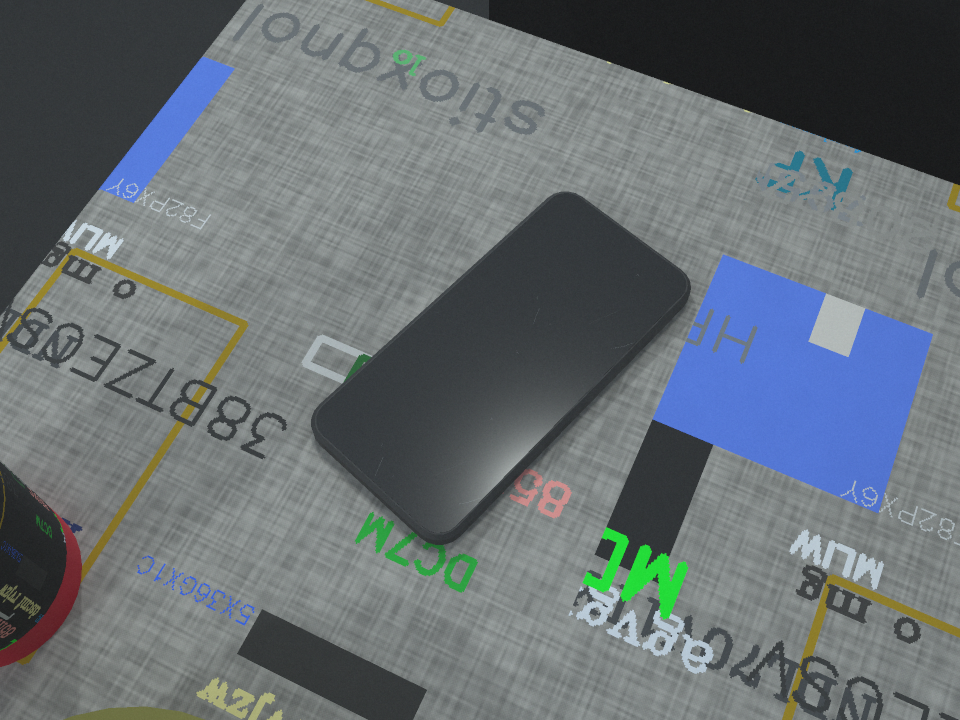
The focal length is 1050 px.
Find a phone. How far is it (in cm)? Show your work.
Pixel: (499, 365)
Edge pixels: (438, 297), (568, 423)
Span in pixels = sqrt((568 - 438)^2 + (423 - 297)^2) = 181 px
Real span: about 6.8 cm
Distance from the camera = focal length * real span / span in pixels = 1050 * 6.8 / 181 = 39.4 cm
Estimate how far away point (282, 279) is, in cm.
40.0
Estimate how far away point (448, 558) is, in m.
0.351
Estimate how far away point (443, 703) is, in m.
0.330
